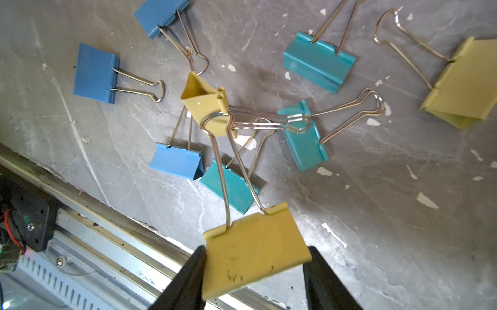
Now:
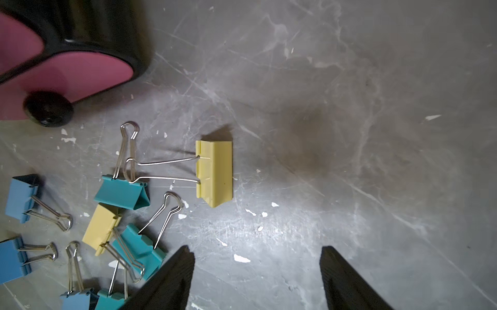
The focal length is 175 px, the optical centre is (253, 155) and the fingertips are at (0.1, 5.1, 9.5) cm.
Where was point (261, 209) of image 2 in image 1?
[492, 157]
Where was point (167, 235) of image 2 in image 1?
[338, 135]
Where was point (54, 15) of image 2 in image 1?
out of view
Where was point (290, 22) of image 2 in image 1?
out of view
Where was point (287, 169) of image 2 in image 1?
out of view
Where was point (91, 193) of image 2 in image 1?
[254, 45]
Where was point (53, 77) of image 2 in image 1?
out of view
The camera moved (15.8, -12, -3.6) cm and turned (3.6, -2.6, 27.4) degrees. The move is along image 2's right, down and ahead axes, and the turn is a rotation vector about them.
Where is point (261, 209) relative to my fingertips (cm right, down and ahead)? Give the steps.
Same point in image 1: (492, 157)
Lens distortion: small
Without the rotation = (492, 157) rotated by (-3.6, 2.6, -27.4) degrees = (486, 51)
Disparity in x = 486 - 261 = 225 px
Pixels from centre = 486 - 253 = 233 px
Depth = (focal length * move right - pixels from centre * move ahead) / disparity = (175 * 15.8 - 233 * (-3.6)) / 225 = (2765 - (-838.8)) / 225 = 3603.8 / 225 = 16.0 cm
Right of the camera ~ 0.7 cm
Down from the camera ~ 4.6 cm
Offset = (right, down, depth) - fingertips = (0.7, 4.6, 16.0) - (0.1, 5.1, 9.5) = (0.6, -0.5, 6.5) cm
Between the fingers? no
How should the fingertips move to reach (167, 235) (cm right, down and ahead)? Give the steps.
Same point in image 1: (338, 135)
Lens distortion: small
Without the rotation = (338, 135) rotated by (-3.6, 2.6, -27.4) degrees = (330, 106)
Disparity in x = 330 - 167 = 163 px
Pixels from centre = 330 - 253 = 77 px
Depth = (focal length * move right - pixels from centre * move ahead) / disparity = (175 * 15.8 - 77 * (-3.6)) / 163 = (2765 - (-277.2)) / 163 = 3042.2 / 163 = 18.7 cm
Right of the camera ~ -9.2 cm
Down from the camera ~ 8.0 cm
Offset = (right, down, depth) - fingertips = (-9.2, 8.0, 18.7) - (0.1, 5.1, 9.5) = (-9.3, 2.9, 9.2) cm
Between the fingers? no
